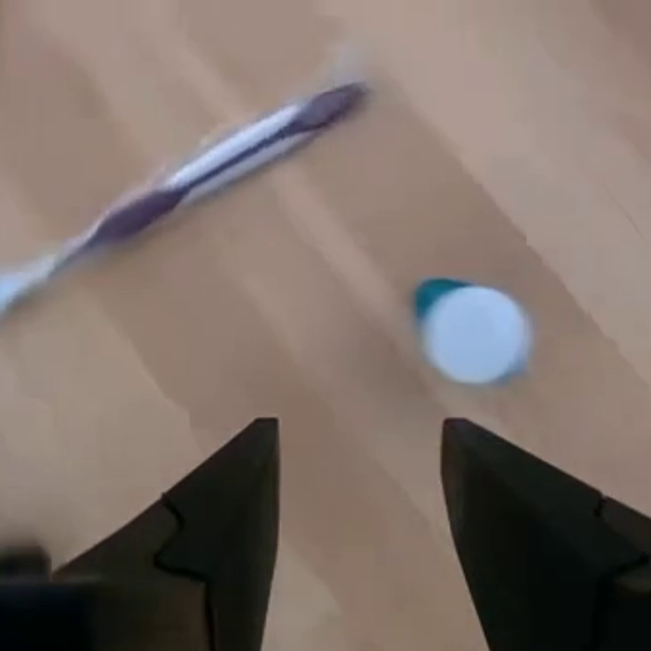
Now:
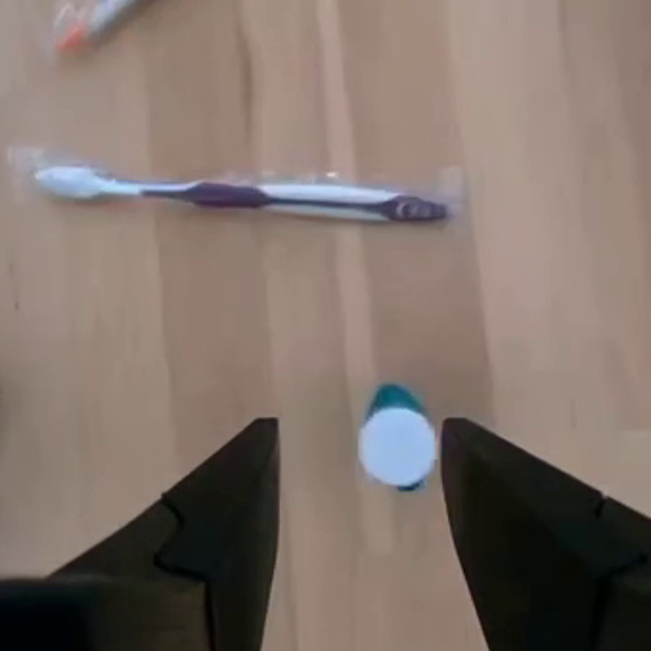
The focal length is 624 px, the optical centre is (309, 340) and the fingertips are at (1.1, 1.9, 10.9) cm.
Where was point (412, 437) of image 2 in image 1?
[486, 312]
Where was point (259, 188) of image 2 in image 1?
[163, 187]
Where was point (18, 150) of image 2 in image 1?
out of view
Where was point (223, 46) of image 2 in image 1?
[49, 67]
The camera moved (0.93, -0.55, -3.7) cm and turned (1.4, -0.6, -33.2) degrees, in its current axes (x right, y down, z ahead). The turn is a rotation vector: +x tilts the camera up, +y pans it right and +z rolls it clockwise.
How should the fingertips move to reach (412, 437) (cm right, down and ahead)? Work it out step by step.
Match in image 1: (486, 312)
Lens distortion: small
With the camera's turn undone = (486, 312) rotated by (-1.4, 0.6, 33.2) degrees = (475, 430)
Disparity in x = 475 − 412 = 63 px
Pixels from centre = 475 − 309 = 166 px
Depth = (focal length × move right − pixels from centre × move ahead) / disparity = (624 × 0.93 − 166 × (-3.7)) / 63 = (580.32 − (-614.2)) / 63 = 1194.52 / 63 = 19.0 cm
Right of the camera = (x − centre x) × depth / focal length = (412 − 309) × 19.0 / 624 = 3.1 cm
Down from the camera = (y − centre y) × depth / focal length = (437 − 340) × 19.0 / 624 = 3.0 cm
From the fingertips = (right, down, depth) − fingertips = (3.1, 3.0, 19.0) − (1.1, 1.9, 10.9) = (2.0, 1.1, 8.1) cm
Would the fingertips close on that exact spot? no
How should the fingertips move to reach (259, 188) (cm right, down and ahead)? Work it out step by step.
Match in image 1: (163, 187)
Lens distortion: small
With the camera's turn undone = (163, 187) rotated by (-1.4, 0.6, 33.2) degrees = (273, 150)
Disparity in y = 150 − 188 = -38 px
Pixels from centre = 150 − 340 = -190 px
Depth = (focal length × move down − pixels from centre × move ahead) / disparity = (624 × (-0.55) − (-190) × (-3.7)) / (-38) = (-343.2 − 703) / (-38) = -1046.2 / (-38) = 27.5 cm
Right of the camera = (x − centre x) × depth / focal length = (259 − 309) × 27.5 / 624 = -2.2 cm
Down from the camera = (y − centre y) × depth / focal length = (188 − 340) × 27.5 / 624 = -6.7 cm
From the fingertips = (right, down, depth) − fingertips = (-2.2, -6.7, 27.5) − (1.1, 1.9, 10.9) = (-3.3, -8.6, 16.6) cm
Would the fingertips close on that exact spot? no
